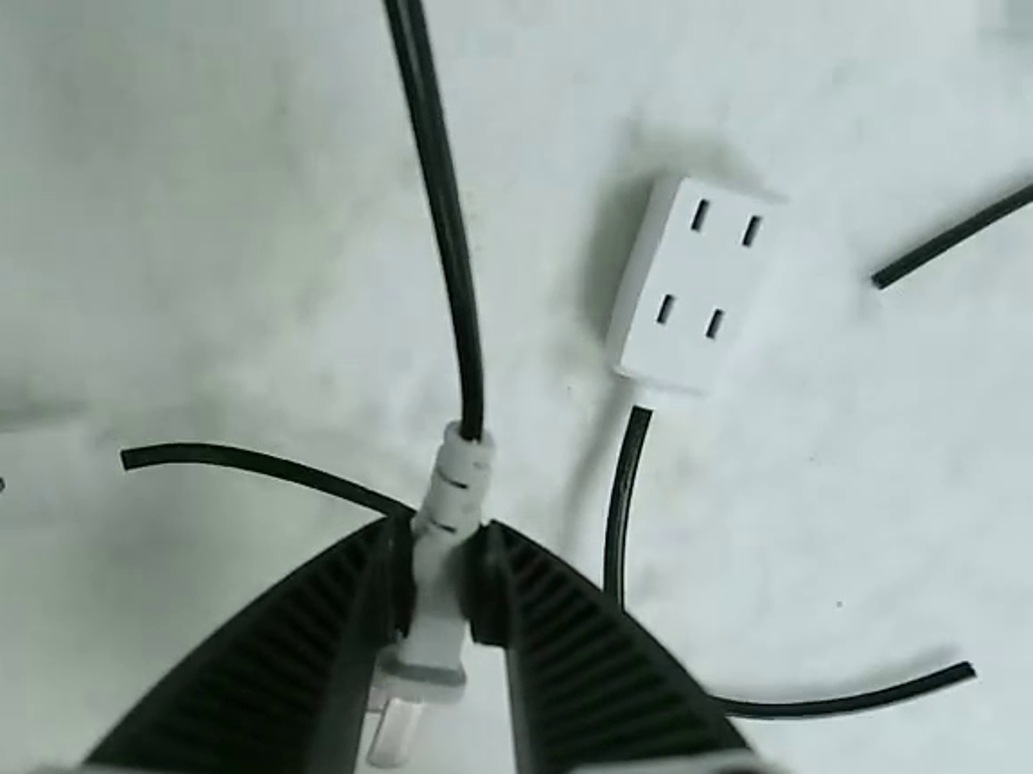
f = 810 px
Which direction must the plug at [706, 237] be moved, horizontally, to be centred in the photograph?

left

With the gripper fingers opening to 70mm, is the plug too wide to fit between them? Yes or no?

no

